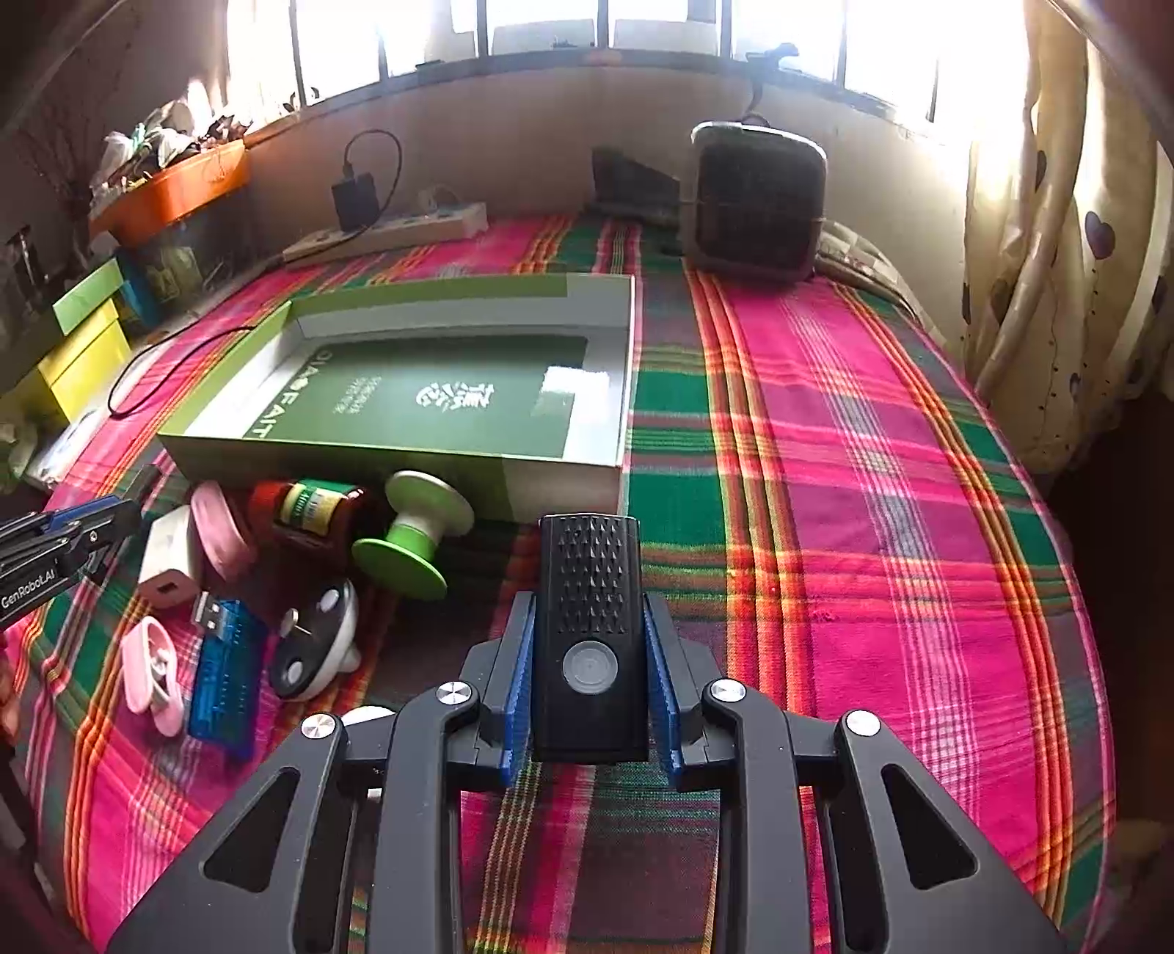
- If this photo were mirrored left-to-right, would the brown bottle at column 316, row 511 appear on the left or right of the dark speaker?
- Right
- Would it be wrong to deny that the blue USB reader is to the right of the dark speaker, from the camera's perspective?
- No
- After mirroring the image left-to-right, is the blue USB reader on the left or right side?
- Right
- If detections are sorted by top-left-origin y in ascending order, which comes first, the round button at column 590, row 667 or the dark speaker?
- The dark speaker
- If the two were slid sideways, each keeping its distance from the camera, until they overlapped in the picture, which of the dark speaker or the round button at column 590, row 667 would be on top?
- The round button
